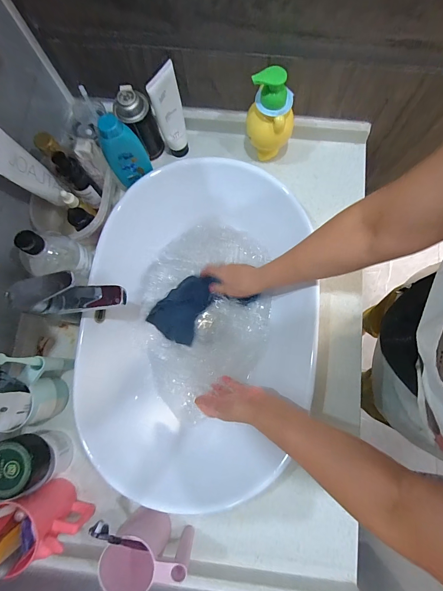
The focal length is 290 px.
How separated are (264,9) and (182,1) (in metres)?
0.114

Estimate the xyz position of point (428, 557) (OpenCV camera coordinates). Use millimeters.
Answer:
(179, 227, 238)

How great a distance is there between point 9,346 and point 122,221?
10.98 inches

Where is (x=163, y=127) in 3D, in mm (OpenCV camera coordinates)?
(-101, -296, 535)

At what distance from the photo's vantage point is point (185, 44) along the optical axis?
47.4 centimetres

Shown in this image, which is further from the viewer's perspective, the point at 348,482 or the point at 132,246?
the point at 132,246

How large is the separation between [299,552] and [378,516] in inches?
10.24

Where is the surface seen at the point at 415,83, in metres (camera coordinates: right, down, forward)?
(0.315, -0.341, 0.472)

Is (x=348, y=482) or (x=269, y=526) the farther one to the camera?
(x=269, y=526)

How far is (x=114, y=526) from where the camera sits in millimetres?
476

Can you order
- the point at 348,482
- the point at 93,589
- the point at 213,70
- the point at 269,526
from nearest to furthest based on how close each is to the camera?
1. the point at 348,482
2. the point at 93,589
3. the point at 269,526
4. the point at 213,70

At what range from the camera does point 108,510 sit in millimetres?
491

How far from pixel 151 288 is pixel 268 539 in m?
0.479

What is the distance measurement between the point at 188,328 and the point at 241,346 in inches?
4.43

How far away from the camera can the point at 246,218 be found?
23.36 inches

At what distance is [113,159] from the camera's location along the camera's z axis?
1.654 ft

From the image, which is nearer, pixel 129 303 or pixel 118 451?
pixel 118 451

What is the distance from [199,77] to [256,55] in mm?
107

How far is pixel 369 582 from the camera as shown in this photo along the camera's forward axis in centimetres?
43.7

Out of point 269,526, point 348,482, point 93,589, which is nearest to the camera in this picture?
point 348,482

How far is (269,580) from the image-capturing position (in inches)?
16.84

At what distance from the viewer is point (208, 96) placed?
1.834 feet

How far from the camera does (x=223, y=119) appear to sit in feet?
1.950
